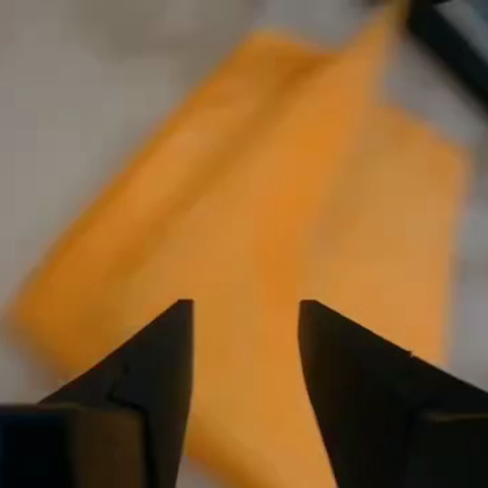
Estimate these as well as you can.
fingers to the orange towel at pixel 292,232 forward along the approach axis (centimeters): 12.7
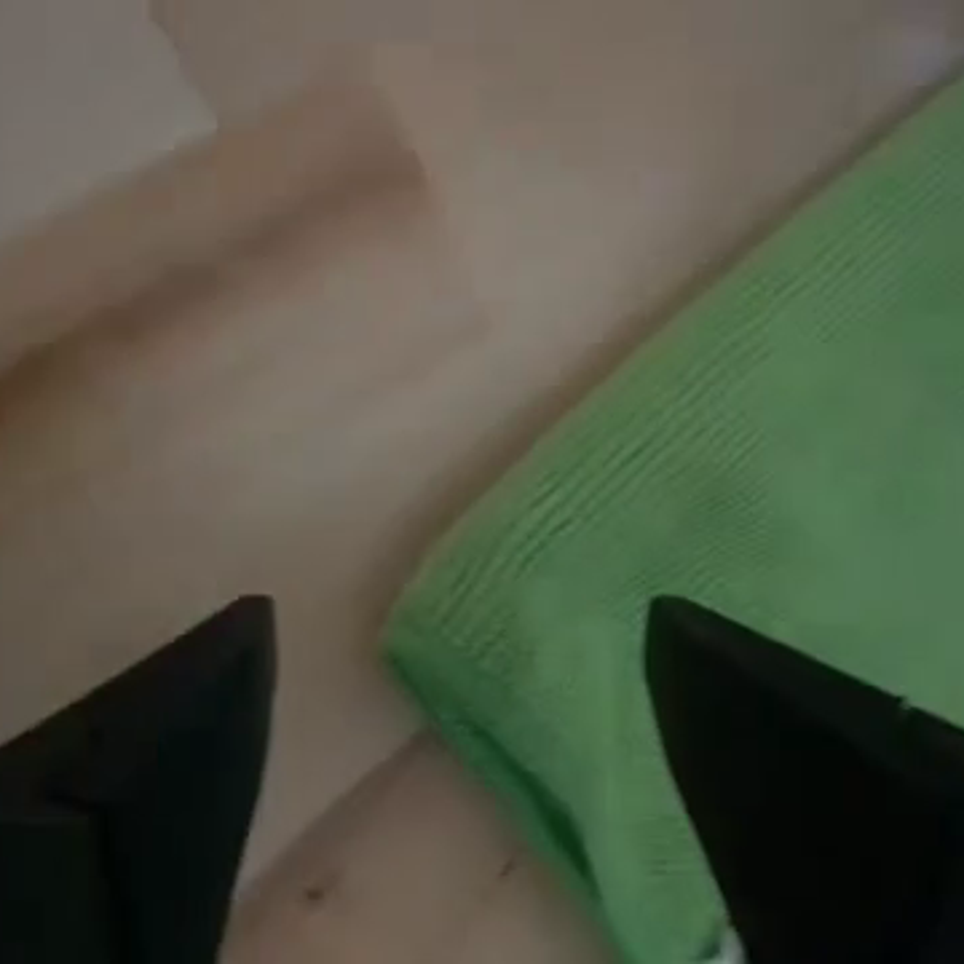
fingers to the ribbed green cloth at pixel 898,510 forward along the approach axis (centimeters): 7.6
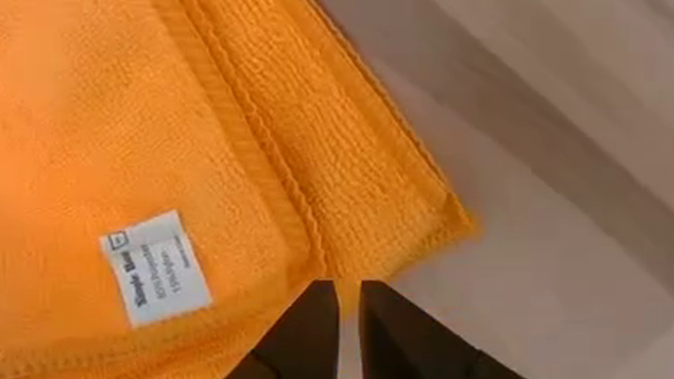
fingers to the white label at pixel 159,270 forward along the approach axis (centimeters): 3.1
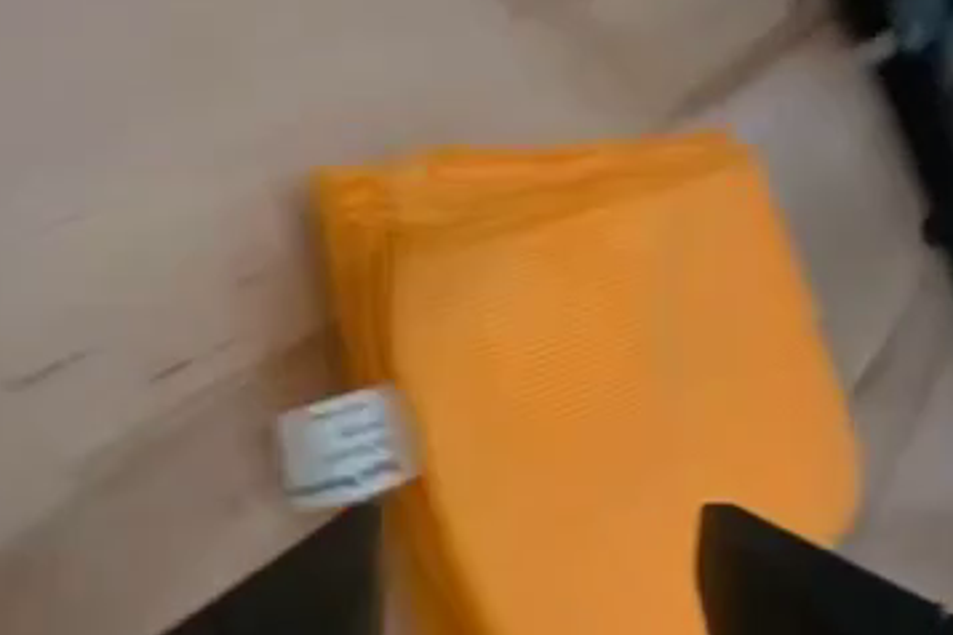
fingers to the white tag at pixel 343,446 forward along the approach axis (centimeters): 6.1
